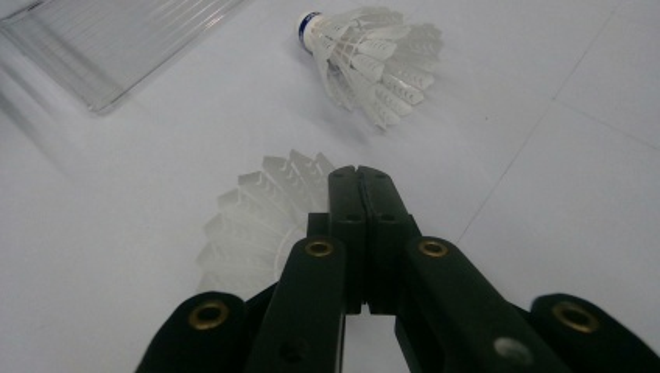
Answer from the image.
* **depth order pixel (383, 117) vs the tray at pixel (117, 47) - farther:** The tray at pixel (117, 47).
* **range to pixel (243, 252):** 189 millimetres.
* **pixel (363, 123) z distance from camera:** 222 millimetres.
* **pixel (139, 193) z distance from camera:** 210 millimetres.
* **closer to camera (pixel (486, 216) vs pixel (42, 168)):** Pixel (486, 216).
